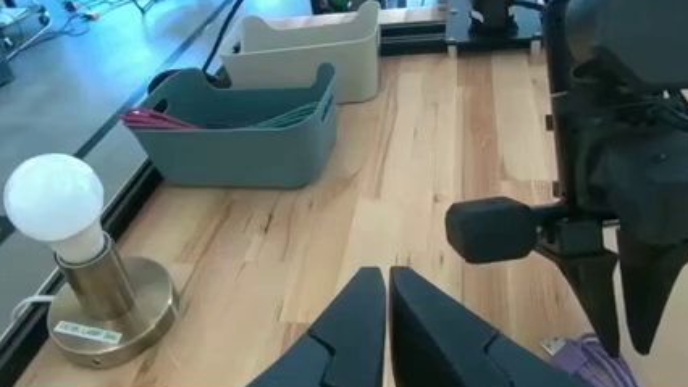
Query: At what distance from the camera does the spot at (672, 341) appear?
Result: 34.3 centimeters
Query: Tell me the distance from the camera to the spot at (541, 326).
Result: 36.7 centimeters
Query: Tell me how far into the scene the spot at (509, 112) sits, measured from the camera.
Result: 59.5 centimeters
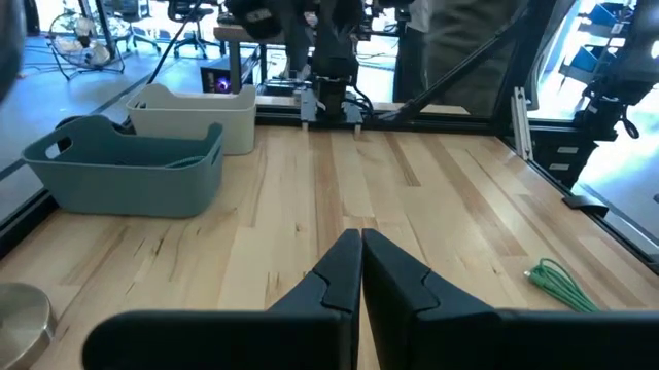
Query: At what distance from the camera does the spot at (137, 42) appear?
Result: 405.7 centimeters
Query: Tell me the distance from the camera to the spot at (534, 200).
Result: 51.8 centimeters
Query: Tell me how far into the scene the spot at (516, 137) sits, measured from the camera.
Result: 66.8 centimeters
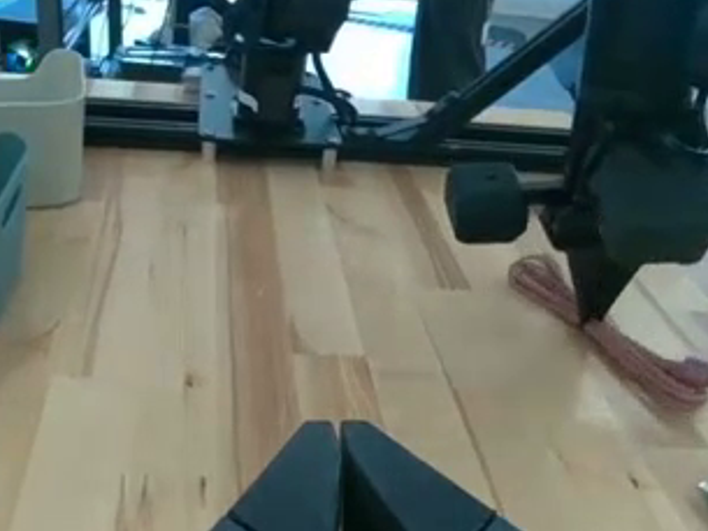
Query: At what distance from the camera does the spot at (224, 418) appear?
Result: 38.4 centimeters
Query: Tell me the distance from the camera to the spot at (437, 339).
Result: 47.8 centimeters
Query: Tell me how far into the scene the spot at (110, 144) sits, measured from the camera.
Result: 67.0 centimeters
